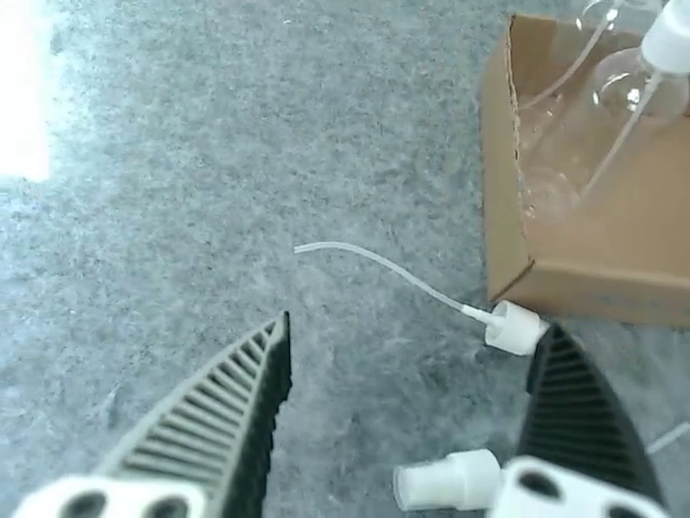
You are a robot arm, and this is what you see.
Of the surface at (676,502) and the surface at (212,144), the lower depth value goes to the surface at (676,502).
The surface at (106,285) sits 25 centimetres from the camera.
Weighing the surface at (12,120) against the surface at (432,395) for camera distance, the nearer is the surface at (432,395).
The distance from the camera to the surface at (344,498) comes out to 22 centimetres.
Looking through the camera, the surface at (9,291) is about 25 centimetres away.
